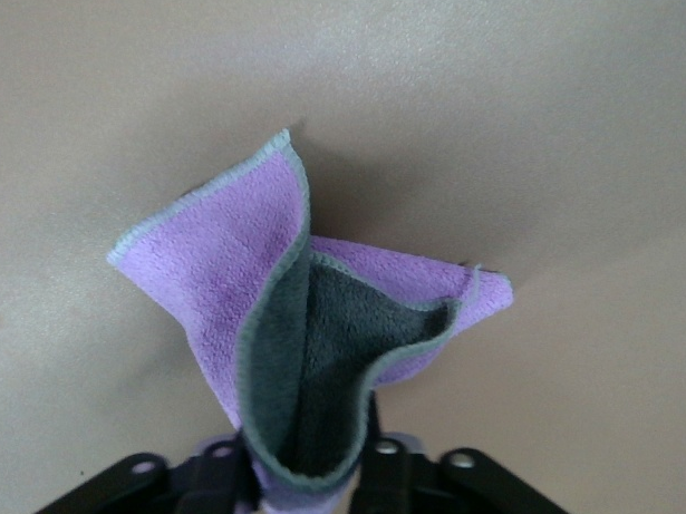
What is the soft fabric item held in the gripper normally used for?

Wiping and cleaning surfaces

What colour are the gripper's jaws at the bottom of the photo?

The gripper's jaws are black.

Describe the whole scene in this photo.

A two-sided cloth, purple on one side and dark grey-green on the other, is bunched up between the black jaws of a gripper. Behind it is a plain beige surface with soft shadows around the cloth.

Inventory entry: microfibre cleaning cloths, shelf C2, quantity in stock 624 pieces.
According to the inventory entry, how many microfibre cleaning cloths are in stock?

624 pieces

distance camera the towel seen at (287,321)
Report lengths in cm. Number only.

15.6

